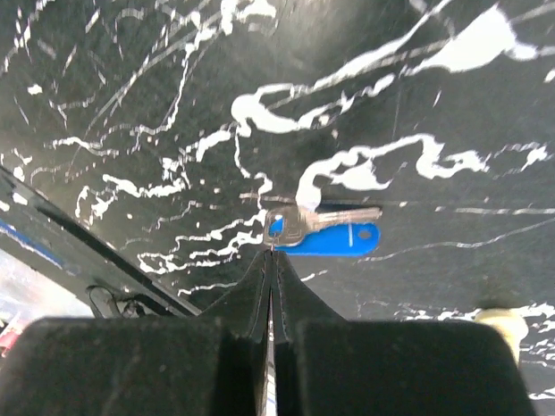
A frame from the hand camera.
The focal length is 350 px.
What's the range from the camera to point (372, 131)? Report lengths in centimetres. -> 12.8 centimetres
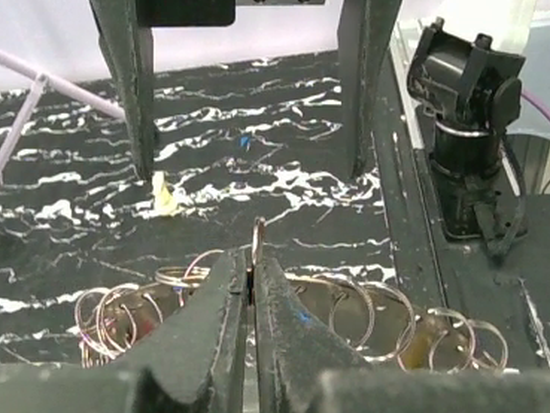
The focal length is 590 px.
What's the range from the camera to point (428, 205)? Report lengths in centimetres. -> 56.4 centimetres
